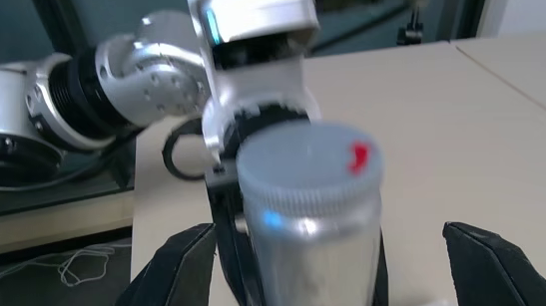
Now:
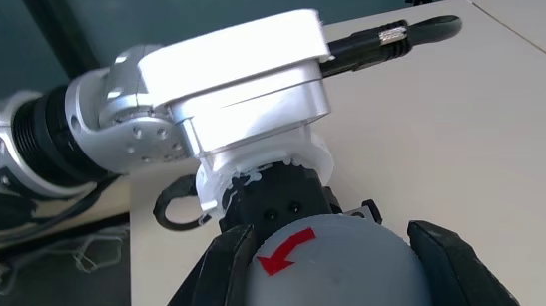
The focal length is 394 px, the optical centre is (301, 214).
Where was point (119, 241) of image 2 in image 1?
[105, 257]
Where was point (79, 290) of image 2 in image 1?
[60, 304]
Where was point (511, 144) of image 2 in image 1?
[486, 156]
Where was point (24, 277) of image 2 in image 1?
[4, 288]
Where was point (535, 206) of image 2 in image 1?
[506, 205]
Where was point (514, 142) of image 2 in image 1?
[489, 155]
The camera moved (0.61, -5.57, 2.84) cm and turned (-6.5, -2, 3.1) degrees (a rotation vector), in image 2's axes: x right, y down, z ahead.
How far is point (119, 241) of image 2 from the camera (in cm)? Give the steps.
Same point in image 1: (105, 257)
Lens distortion: small
Without the rotation = (105, 257) rotated by (6.5, 2, -3.1) degrees = (125, 222)
Disparity in y = 222 - 241 = -19 px
Pixels from centre = 222 - 214 = 8 px
Depth = (focal length * move down - pixels from centre * move ahead) / disparity = (394 * (-5.57) - 8 * 2.84) / (-19) = (-2194.58 - 22.72) / (-19) = -2217.3 / (-19) = 116.7 cm
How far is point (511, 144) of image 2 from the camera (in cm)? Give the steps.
Same point in image 1: (486, 156)
Lens distortion: small
Without the rotation = (486, 156) rotated by (6.5, 2, -3.1) degrees = (503, 97)
Disparity in y = 97 - 144 = -47 px
Pixels from centre = 97 - 214 = -117 px
Depth = (focal length * move down - pixels from centre * move ahead) / disparity = (394 * (-5.57) - (-117) * 2.84) / (-47) = (-2194.58 - (-332.28)) / (-47) = -1862.3 / (-47) = 39.6 cm
